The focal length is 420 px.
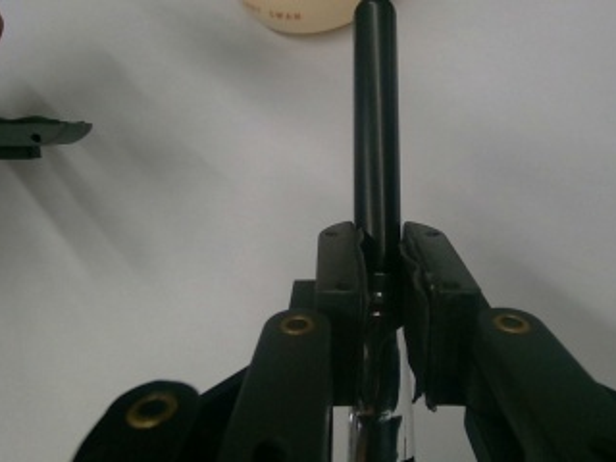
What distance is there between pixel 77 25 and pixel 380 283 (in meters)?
0.318

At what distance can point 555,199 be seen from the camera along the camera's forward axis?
156 mm

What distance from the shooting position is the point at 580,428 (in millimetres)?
45

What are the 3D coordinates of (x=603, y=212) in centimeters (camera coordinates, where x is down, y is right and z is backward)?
(-0.7, 11.2, -14.9)

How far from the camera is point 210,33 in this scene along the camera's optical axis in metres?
0.256

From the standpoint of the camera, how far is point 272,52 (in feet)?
0.768

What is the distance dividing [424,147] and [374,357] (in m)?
0.123

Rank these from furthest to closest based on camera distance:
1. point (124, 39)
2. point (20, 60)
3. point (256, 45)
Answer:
point (20, 60) → point (124, 39) → point (256, 45)

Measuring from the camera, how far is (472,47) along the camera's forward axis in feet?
0.634

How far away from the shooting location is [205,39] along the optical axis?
0.256 meters

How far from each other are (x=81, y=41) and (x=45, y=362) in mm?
212

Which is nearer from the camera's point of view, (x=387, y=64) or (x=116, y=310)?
(x=387, y=64)

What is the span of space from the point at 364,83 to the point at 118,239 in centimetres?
17.5

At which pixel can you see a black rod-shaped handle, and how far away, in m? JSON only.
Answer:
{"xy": [376, 116], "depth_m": 0.087}

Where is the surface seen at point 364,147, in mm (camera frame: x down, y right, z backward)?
(-18, 12, -87)

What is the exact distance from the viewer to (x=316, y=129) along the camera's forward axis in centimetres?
20.6

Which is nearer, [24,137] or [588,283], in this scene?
[588,283]

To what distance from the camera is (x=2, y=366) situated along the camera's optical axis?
21.6 cm
